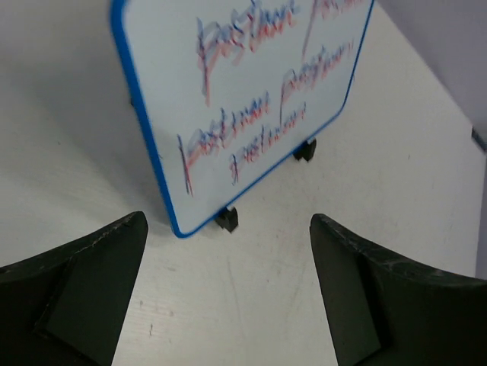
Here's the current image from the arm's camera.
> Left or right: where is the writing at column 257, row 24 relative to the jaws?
right
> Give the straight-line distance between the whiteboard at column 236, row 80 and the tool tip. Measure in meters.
0.119 m
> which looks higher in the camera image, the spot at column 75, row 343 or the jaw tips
the jaw tips
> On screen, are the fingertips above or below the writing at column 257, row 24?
below
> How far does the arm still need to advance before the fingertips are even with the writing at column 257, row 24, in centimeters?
13.7 cm
